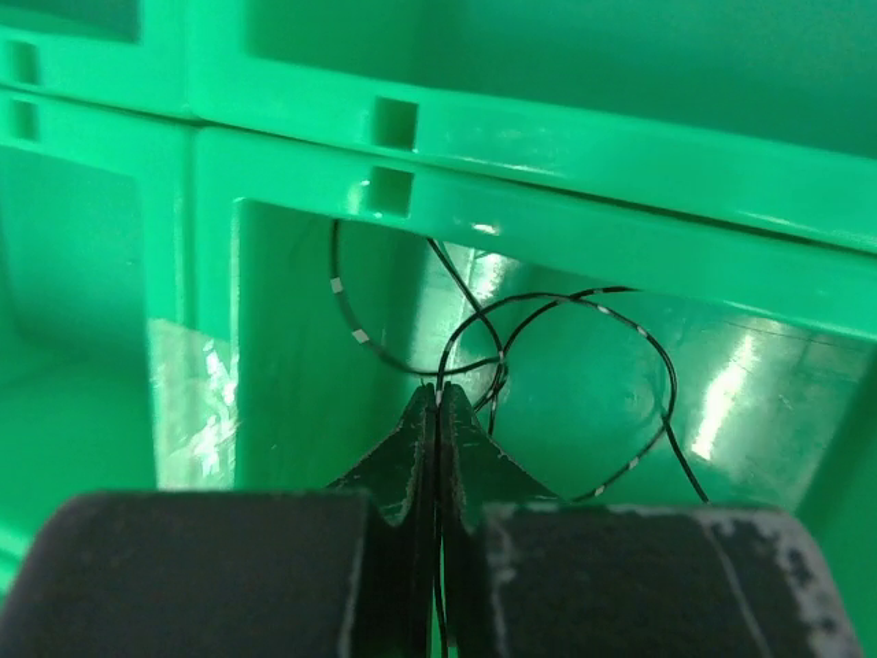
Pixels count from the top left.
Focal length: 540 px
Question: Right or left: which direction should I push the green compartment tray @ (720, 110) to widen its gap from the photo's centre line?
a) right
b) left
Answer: a) right

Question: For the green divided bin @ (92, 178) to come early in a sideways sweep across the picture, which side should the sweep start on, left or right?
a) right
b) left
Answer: b) left

